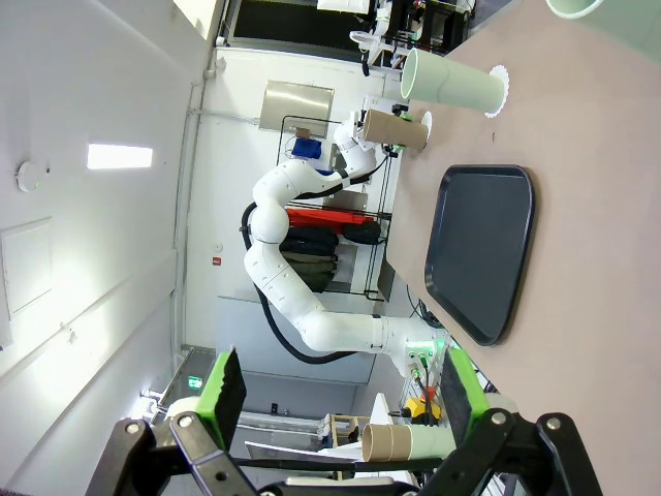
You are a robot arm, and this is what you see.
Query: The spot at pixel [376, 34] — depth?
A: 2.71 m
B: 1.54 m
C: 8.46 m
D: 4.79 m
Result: A
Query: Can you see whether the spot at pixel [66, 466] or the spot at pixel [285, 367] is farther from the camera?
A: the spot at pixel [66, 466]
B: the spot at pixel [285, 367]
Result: B
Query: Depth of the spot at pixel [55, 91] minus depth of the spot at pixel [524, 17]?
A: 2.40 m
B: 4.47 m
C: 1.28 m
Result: C
